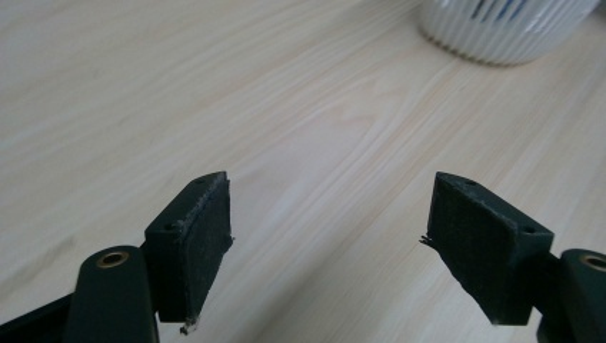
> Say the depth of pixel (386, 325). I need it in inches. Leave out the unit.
5.8
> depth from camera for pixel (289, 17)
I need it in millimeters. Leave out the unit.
271
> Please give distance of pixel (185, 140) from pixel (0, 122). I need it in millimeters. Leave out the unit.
115
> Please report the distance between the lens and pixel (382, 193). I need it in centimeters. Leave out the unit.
18.4
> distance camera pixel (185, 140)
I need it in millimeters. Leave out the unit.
194
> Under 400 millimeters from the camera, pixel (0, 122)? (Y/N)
Y
